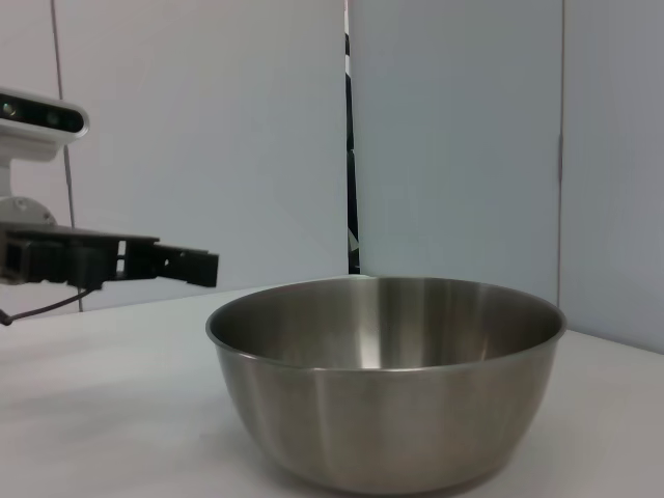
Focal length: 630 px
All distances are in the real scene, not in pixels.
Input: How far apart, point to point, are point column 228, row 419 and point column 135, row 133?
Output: 48.9 cm
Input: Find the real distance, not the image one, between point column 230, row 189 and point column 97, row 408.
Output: 45.6 cm or so.
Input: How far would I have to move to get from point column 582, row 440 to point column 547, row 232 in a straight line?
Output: The distance is about 30.4 cm.
